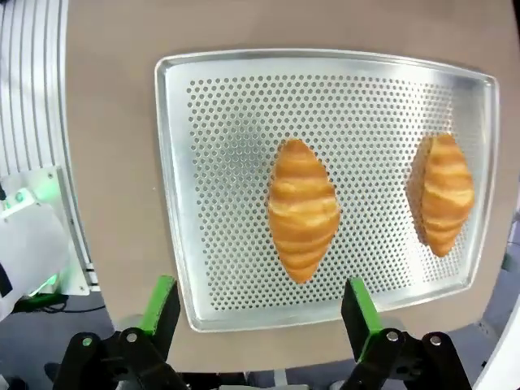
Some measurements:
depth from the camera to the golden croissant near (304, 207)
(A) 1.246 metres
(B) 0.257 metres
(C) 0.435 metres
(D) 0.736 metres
B
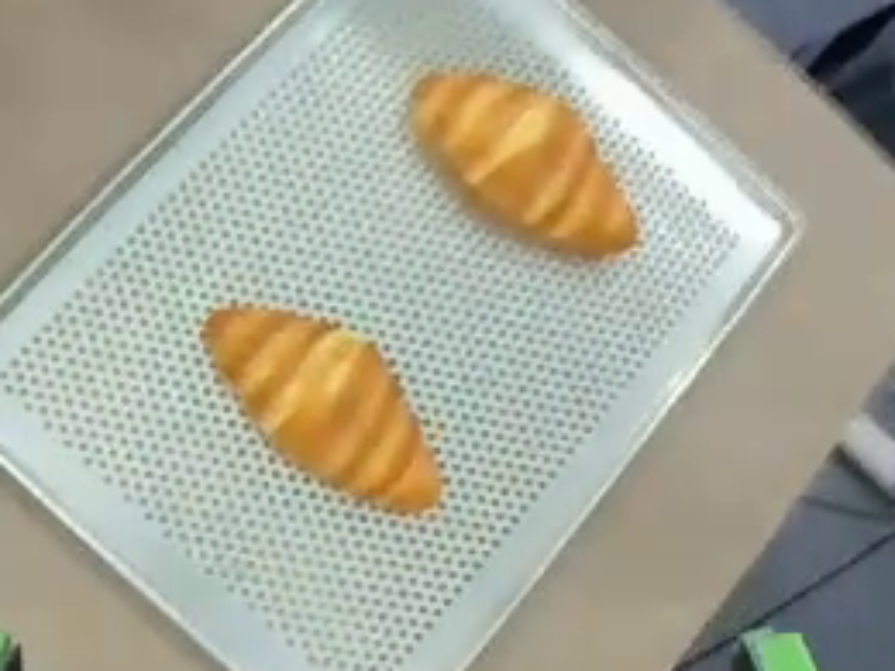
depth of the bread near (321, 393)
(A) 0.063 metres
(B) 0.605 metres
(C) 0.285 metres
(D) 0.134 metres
B
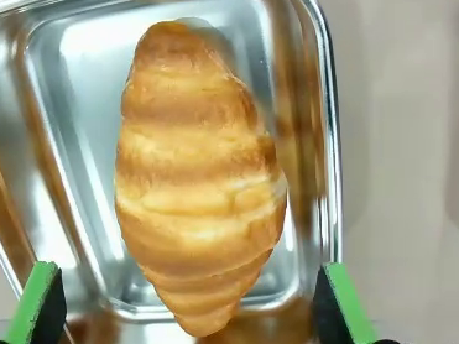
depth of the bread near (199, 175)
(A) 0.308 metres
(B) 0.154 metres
B
